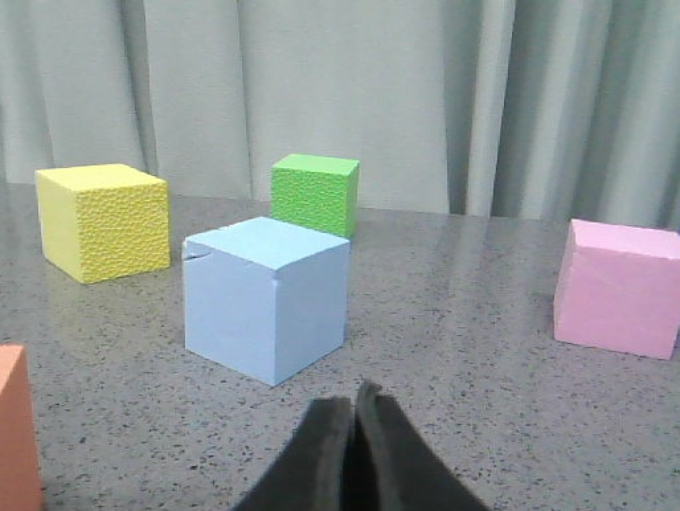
Please check if the yellow cube's width goes beyond 0.13 meters. (Y/N) N.
What is the distance between the camera and the yellow cube in metres? Around 0.402 meters.
